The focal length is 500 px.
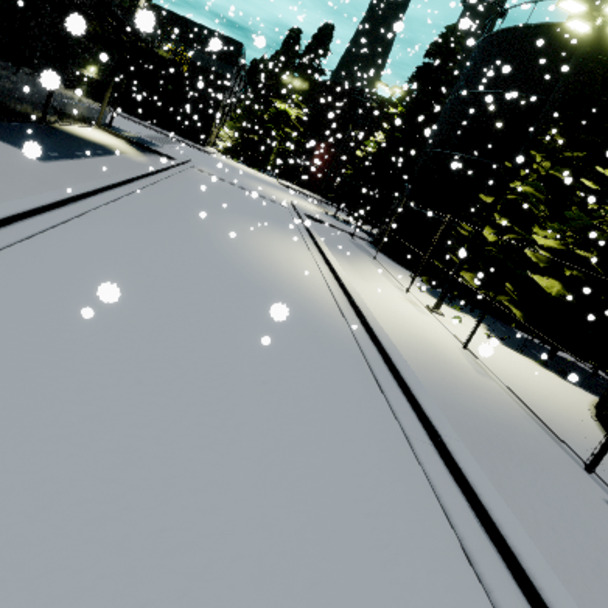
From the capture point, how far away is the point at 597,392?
17021mm

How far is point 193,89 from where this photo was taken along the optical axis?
49.5 meters

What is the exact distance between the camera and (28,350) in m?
5.03

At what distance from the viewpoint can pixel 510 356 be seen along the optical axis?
16287 millimetres

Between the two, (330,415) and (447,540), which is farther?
(330,415)

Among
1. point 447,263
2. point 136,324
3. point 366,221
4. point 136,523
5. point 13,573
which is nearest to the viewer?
point 13,573

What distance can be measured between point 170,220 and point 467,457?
33.2ft

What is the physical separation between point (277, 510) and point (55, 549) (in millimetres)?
2048

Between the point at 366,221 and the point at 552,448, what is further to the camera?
the point at 366,221

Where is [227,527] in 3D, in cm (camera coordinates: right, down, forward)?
(-66, 186, 416)

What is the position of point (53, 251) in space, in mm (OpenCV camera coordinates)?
(-4225, -889, 7847)

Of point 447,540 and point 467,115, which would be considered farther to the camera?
point 467,115

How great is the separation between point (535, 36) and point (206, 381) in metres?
24.1

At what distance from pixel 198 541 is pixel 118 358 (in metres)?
2.64

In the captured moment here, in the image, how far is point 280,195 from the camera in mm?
38512

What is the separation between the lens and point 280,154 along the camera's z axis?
54.7 metres

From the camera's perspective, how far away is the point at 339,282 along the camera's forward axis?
1525 centimetres

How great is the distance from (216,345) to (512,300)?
15114 millimetres

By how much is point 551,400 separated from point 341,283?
5988 millimetres

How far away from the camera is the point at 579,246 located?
17529 mm

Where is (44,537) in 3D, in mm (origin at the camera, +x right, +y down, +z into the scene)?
(-1770, 1584, 3228)

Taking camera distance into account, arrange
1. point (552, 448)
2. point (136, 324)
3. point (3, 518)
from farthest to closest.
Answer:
point (552, 448) > point (136, 324) > point (3, 518)

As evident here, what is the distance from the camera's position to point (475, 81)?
85.1ft
